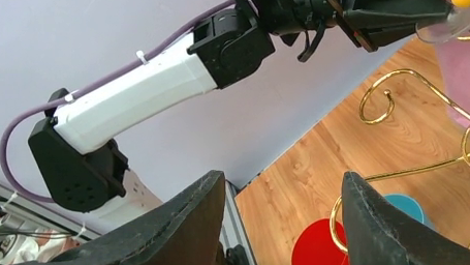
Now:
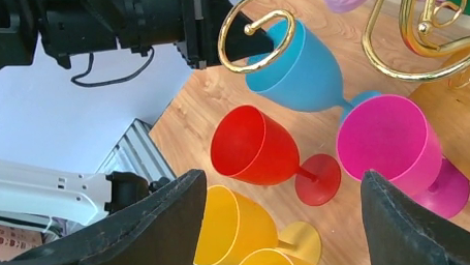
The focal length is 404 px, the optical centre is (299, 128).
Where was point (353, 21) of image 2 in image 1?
[448, 144]
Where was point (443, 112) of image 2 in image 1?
out of view
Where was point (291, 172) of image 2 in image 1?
out of view
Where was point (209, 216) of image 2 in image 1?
out of view
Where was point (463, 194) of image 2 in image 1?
out of view
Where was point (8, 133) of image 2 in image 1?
hidden
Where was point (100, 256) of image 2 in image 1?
on the gripper
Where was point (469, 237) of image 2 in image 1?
on the gripper
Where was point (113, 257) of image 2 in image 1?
on the gripper
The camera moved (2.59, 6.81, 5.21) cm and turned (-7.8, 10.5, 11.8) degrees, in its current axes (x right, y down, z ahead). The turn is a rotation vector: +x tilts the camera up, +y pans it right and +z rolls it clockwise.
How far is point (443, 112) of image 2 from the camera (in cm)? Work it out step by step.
Match in image 1: out of view, so can't triangulate
Depth ≈ 47.8 cm
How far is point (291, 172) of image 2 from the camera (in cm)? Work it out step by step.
Match in image 1: out of view, so can't triangulate
Depth ≈ 48.2 cm
